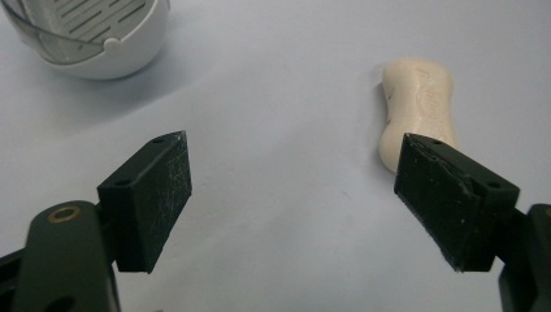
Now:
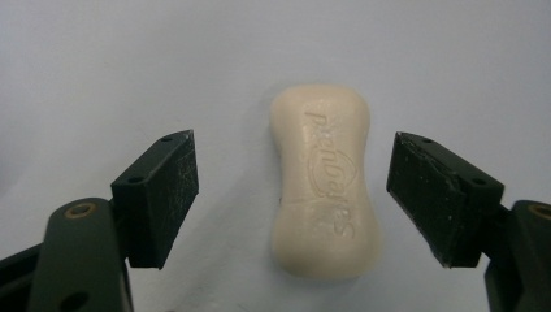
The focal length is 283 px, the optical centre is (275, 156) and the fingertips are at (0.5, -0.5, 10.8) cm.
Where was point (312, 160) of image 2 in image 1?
[420, 94]
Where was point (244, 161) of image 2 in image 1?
[357, 103]
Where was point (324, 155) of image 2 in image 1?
[427, 93]
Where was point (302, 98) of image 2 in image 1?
[412, 60]
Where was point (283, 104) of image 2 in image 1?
[398, 63]
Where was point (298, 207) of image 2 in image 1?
[407, 119]
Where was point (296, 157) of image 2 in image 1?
[408, 92]
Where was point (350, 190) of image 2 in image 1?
[443, 117]
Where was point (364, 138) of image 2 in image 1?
[451, 94]
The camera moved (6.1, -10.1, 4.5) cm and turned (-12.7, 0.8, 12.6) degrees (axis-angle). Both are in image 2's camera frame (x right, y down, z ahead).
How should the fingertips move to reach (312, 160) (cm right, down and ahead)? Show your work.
In image 1: (420, 94)
Lens distortion: small
Without the rotation = (420, 94) rotated by (12.7, -0.8, -12.6) degrees = (402, -9)
Disparity in y = -9 - 160 = -169 px
Pixels from centre = -9 - 156 = -165 px
Depth = (focal length * move down - pixels from centre * move ahead) / disparity = (283 * (-10.1) - (-165) * 4.5) / (-169) = (-2858.3 - (-742.5)) / (-169) = -2115.8 / (-169) = 12.5 cm
Right of the camera = (x - centre x) * depth / focal length = (312 - 275) * 12.5 / 283 = 1.6 cm
Down from the camera = (y - centre y) * depth / focal length = (160 - 156) * 12.5 / 283 = 0.2 cm
Offset = (right, down, depth) - fingertips = (1.6, 0.2, 12.5) - (0.5, -0.5, 10.8) = (1.1, 0.7, 1.7) cm
Would closing now pinch that exact spot? maybe
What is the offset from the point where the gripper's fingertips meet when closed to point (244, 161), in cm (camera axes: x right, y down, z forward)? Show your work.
In image 1: (357, 103)
Lens distortion: small
Without the rotation = (357, 103) rotated by (12.7, -0.8, -12.6) degrees = (337, 17)
Disparity in y = 17 - 161 = -144 px
Pixels from centre = 17 - 156 = -139 px
Depth = (focal length * move down - pixels from centre * move ahead) / disparity = (283 * (-10.1) - (-139) * 4.5) / (-144) = (-2858.3 - (-625.5)) / (-144) = -2232.8 / (-144) = 15.5 cm
Right of the camera = (x - centre x) * depth / focal length = (244 - 275) * 15.5 / 283 = -1.7 cm
Down from the camera = (y - centre y) * depth / focal length = (161 - 156) * 15.5 / 283 = 0.3 cm
Offset = (right, down, depth) - fingertips = (-1.7, 0.3, 15.5) - (0.5, -0.5, 10.8) = (-2.2, 0.8, 4.7) cm
Would closing now pinch that exact spot? no
